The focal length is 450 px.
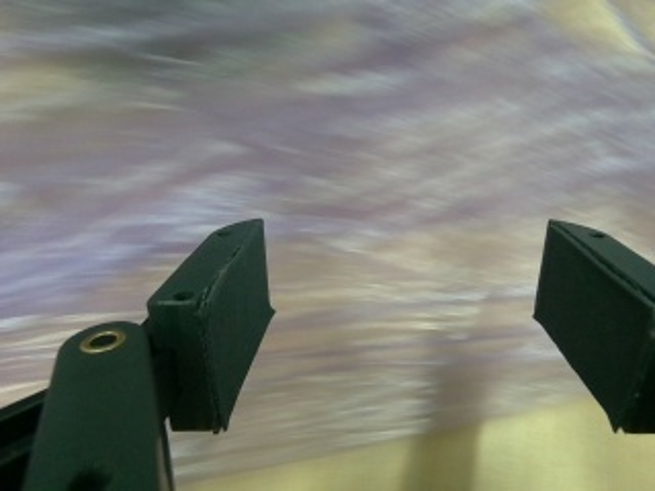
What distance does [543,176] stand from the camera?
161 millimetres

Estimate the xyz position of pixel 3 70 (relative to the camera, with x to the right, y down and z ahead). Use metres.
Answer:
(-0.127, -0.069, 0.186)

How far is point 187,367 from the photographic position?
0.076 metres

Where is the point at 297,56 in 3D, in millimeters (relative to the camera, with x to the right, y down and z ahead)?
(-12, -81, 191)

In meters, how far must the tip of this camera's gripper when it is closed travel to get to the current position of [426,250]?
0.040

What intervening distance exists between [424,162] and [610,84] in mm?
100

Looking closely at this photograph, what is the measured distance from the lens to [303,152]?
6.57 inches

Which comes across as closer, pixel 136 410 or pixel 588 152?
pixel 136 410

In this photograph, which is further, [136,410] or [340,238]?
[340,238]

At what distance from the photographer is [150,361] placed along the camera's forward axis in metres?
0.068

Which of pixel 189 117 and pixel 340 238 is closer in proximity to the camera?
pixel 340 238

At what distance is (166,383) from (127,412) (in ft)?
0.054

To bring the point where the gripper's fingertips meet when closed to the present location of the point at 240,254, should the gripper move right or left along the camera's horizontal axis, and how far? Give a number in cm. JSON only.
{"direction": "left", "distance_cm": 3.7}

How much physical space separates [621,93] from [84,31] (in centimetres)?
23.2

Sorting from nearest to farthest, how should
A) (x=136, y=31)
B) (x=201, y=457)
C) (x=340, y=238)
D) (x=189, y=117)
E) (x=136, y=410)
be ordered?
(x=136, y=410)
(x=201, y=457)
(x=340, y=238)
(x=189, y=117)
(x=136, y=31)

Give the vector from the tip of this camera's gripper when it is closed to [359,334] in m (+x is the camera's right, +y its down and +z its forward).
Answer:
(-0.010, 0.025, 0.026)

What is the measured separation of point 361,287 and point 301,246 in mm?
24

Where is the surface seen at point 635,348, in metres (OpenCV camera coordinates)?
(0.052, 0.017, 0.070)

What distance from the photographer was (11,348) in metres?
0.136

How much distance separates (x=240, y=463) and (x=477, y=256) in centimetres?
9.6

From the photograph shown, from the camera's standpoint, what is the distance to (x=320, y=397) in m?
0.128

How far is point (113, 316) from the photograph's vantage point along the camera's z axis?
140 mm

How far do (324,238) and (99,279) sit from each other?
7.1cm

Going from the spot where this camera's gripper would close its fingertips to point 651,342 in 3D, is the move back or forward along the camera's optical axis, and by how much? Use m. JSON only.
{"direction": "back", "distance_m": 0.044}

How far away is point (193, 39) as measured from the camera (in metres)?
0.195

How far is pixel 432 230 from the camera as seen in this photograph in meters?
0.152

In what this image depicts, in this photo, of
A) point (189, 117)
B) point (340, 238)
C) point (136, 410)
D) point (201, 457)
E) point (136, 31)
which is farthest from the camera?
point (136, 31)
